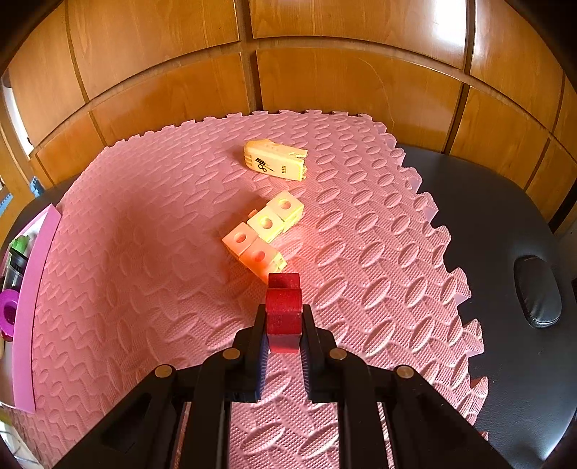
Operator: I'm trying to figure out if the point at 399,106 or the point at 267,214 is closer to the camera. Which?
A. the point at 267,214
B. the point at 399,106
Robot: A
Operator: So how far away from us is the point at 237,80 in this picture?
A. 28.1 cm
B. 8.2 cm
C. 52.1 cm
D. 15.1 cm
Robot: A
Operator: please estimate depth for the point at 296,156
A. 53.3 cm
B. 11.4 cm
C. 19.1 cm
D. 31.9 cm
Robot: C
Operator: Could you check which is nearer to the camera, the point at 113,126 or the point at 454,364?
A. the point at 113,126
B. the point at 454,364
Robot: B
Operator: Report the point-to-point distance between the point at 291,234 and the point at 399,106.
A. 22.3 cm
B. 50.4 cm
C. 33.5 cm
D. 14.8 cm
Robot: C
